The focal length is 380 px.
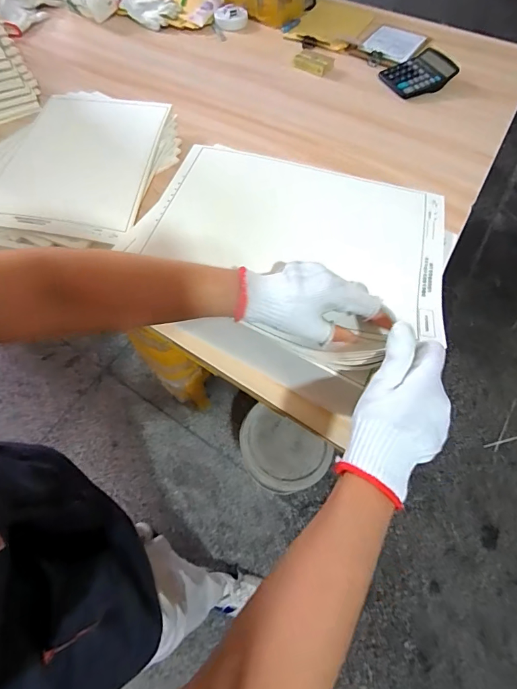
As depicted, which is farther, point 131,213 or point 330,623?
point 131,213

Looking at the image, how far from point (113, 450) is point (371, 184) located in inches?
45.45

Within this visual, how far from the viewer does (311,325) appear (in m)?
0.40

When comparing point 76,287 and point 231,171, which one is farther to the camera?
point 231,171

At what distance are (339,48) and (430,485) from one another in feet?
4.19

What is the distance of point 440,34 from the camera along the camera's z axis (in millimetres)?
968

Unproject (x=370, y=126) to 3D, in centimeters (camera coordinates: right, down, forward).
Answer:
(24.3, -48.3, 80.3)

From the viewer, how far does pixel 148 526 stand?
3.943 feet

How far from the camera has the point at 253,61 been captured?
0.90 metres

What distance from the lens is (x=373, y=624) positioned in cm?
113.3

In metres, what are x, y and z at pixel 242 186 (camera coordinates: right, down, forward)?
(-0.025, -0.233, 0.529)

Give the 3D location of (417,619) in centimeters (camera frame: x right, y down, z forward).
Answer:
(40.9, 70.6, 114.2)

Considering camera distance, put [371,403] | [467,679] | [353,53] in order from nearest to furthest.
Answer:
1. [371,403]
2. [353,53]
3. [467,679]

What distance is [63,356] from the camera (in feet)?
4.68

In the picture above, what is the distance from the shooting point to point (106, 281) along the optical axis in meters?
0.33

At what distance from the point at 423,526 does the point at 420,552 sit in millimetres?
68

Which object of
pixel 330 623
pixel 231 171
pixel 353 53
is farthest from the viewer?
pixel 353 53

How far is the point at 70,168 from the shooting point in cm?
65.1

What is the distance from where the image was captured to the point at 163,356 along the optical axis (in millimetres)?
830

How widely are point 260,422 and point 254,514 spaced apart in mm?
323

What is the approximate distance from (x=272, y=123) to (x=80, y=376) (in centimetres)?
110.3

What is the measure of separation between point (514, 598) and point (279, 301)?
1244 mm
